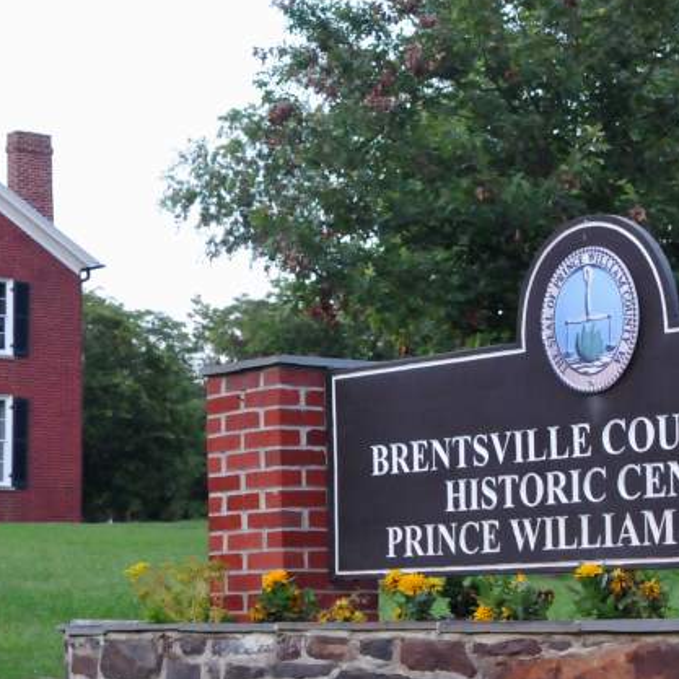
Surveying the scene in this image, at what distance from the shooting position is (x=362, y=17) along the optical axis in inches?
750

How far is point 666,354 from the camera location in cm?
756

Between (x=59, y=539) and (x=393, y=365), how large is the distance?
16.6 metres

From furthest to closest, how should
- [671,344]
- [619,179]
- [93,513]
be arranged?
1. [93,513]
2. [619,179]
3. [671,344]

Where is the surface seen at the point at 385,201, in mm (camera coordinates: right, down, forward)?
(408, -1241, 17126)

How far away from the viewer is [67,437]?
116 feet

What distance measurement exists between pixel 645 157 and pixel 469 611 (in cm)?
950

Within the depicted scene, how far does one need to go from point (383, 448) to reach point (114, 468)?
1510 inches

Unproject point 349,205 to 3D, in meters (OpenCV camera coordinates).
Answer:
(0.09, -1.25, 17.93)

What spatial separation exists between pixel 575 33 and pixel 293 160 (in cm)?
314

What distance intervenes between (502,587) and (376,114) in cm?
1040

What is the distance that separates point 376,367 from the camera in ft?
29.1

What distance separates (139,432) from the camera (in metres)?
46.7

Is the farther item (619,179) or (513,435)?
(619,179)

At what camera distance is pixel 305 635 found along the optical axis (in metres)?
8.18

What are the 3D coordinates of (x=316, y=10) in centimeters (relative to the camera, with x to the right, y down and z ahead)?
(-23, -329, 1909)

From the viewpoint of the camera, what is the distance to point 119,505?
4619 cm

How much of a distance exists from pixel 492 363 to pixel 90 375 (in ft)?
128

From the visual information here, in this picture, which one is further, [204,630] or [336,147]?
[336,147]

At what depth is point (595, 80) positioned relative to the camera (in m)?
17.4

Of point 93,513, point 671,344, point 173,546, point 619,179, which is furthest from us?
point 93,513

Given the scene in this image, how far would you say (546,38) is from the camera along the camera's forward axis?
16.9m
